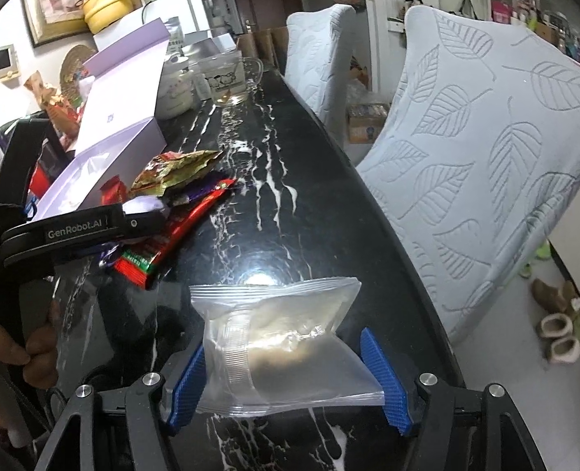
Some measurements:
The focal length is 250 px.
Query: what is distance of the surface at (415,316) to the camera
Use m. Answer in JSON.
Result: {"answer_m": 0.136}
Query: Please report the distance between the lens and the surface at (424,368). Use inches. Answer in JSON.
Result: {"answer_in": 4.5}
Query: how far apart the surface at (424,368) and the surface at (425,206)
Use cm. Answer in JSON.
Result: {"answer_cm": 33.4}
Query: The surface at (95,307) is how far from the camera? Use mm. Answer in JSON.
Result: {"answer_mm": 178}
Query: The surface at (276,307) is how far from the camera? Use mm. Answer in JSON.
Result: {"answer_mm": 121}
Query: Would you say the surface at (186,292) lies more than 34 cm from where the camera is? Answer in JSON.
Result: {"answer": false}
